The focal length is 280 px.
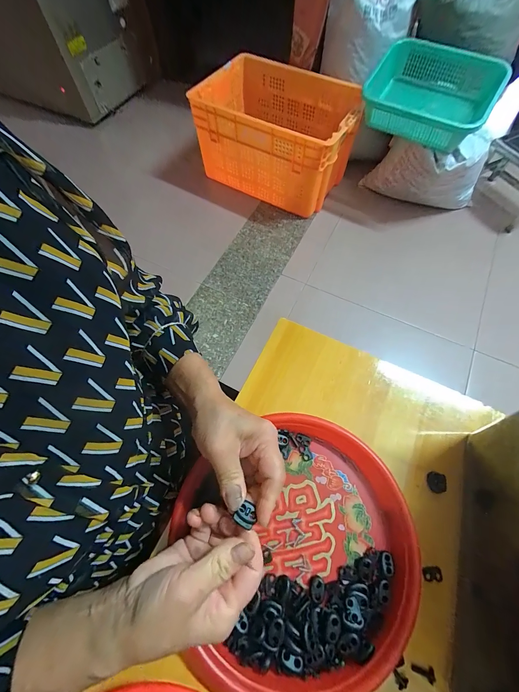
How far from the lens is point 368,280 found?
4.854 feet

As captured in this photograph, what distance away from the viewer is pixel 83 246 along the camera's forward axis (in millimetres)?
207

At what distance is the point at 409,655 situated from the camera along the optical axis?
26.0 cm

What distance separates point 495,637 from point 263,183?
1313 mm

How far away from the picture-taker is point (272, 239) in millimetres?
1181

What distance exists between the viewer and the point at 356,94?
1059 mm

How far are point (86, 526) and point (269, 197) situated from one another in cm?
127.4

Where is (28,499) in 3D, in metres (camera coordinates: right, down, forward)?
(-0.152, 0.101, 0.186)

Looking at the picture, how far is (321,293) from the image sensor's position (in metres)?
1.060

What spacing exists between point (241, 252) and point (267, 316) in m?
0.281

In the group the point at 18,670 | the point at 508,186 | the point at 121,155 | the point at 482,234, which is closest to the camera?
the point at 18,670

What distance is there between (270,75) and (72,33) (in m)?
0.913

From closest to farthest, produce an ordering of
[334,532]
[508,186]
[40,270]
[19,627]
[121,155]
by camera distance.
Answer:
[40,270] → [19,627] → [334,532] → [508,186] → [121,155]

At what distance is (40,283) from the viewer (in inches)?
7.11

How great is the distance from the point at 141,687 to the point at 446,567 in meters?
0.309

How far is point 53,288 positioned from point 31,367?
0.173 ft

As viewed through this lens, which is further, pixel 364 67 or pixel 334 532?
pixel 364 67

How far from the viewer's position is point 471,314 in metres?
1.359

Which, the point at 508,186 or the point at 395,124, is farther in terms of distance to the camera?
the point at 508,186

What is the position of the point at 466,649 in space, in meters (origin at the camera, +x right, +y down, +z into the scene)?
(0.195, 0.285, 0.265)

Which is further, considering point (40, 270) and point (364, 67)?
point (364, 67)

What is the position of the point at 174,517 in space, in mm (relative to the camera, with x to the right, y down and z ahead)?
(-85, 170, 280)

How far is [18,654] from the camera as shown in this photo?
20.6cm
